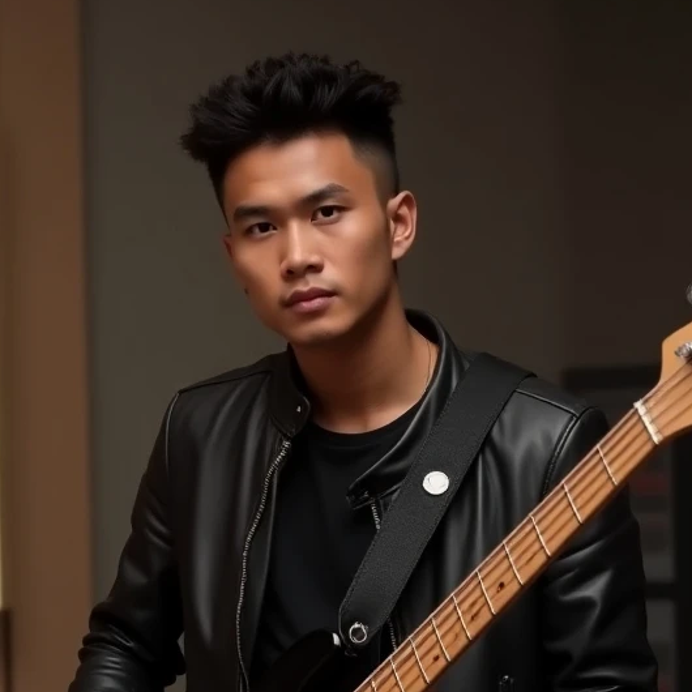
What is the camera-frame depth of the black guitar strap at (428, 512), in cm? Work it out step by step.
Edge pixels: (506, 362), (343, 641)
Actual span parallel to the image plane ≈ 29.2 cm
Span in the image = √((506 - 343)² + (641 - 362)²) = 323 px
Focal length ≈ 1850 px
Depth = focal length · actual span / span in the image = 1850 · 29.2 / 323 = 167.2 cm
